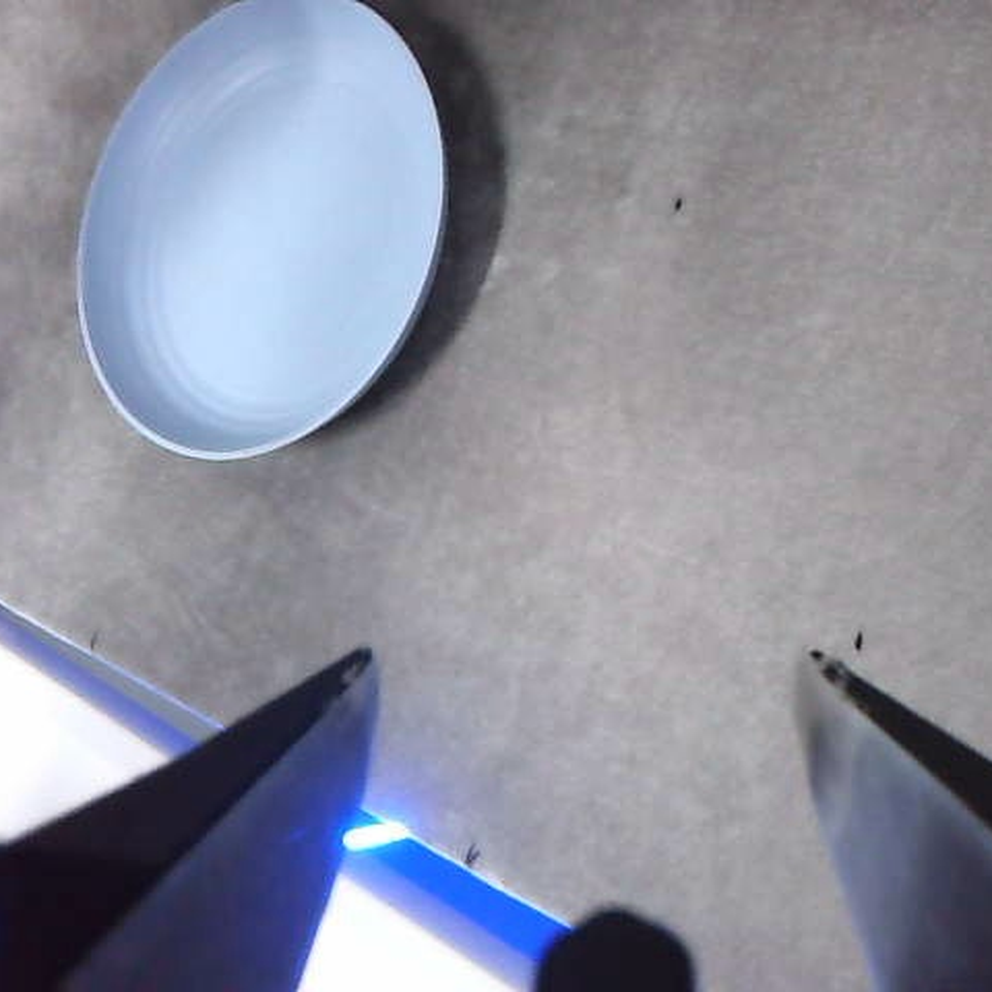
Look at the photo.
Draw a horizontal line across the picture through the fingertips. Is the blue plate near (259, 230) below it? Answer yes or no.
No.
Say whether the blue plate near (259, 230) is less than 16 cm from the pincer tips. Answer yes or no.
No.
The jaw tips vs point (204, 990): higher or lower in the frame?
Higher.
